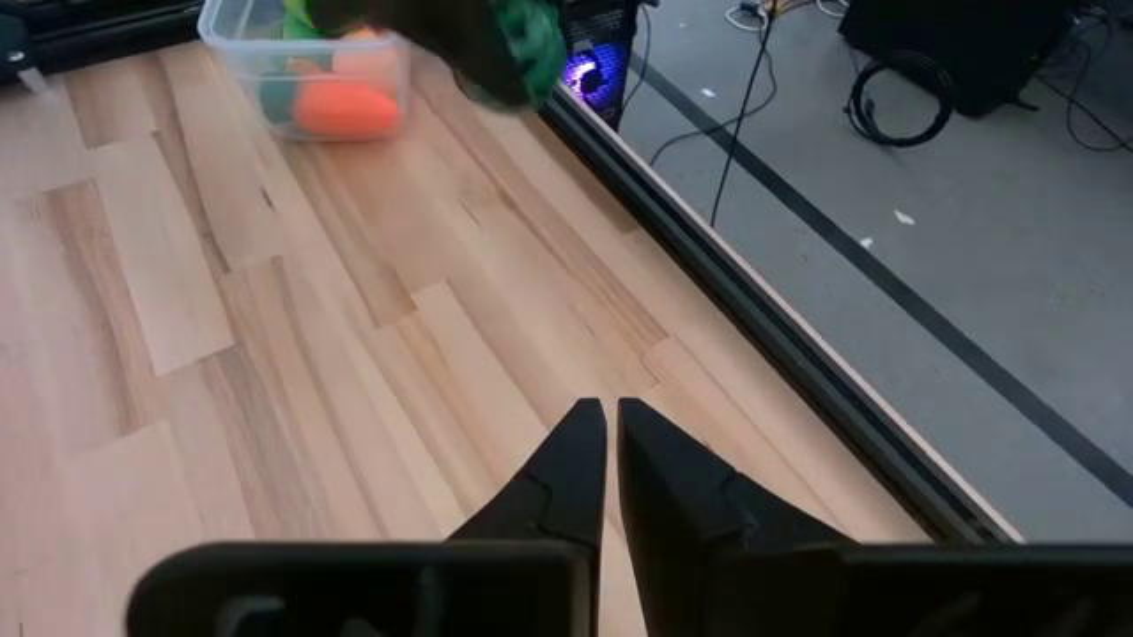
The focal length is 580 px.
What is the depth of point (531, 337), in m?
0.333
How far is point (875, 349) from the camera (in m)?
1.350
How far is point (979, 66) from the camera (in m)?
1.779
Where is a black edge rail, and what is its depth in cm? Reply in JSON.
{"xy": [917, 483], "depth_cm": 28.4}
